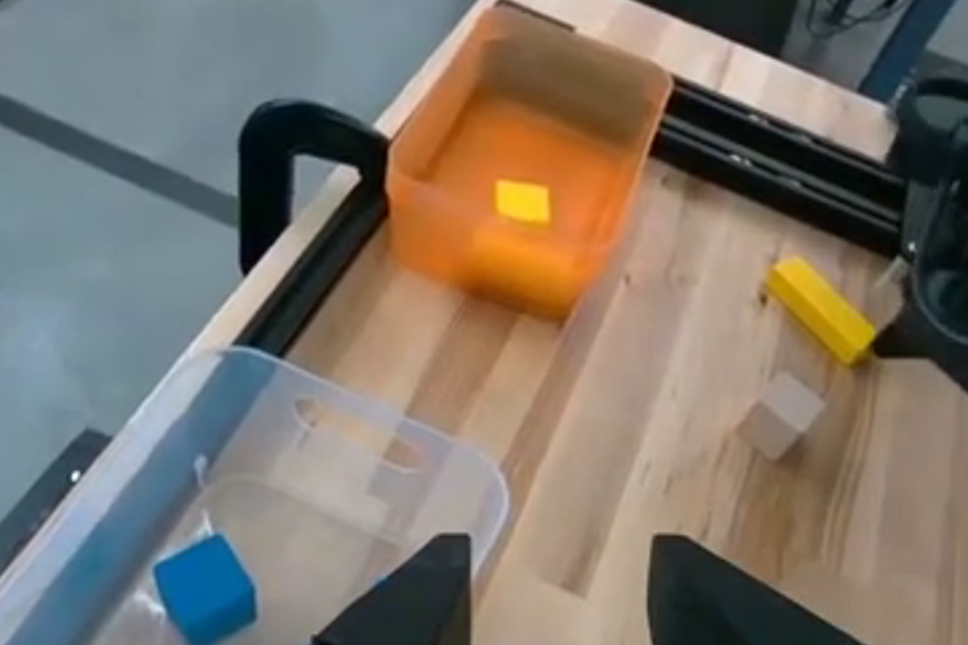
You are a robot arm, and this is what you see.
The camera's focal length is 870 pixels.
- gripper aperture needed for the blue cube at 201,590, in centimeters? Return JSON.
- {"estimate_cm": 3.3}
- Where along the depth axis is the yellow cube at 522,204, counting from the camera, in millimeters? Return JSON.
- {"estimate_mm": 495}
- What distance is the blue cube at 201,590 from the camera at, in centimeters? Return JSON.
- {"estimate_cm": 32.9}
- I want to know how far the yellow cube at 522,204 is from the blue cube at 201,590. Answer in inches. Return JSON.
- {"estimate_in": 11.1}
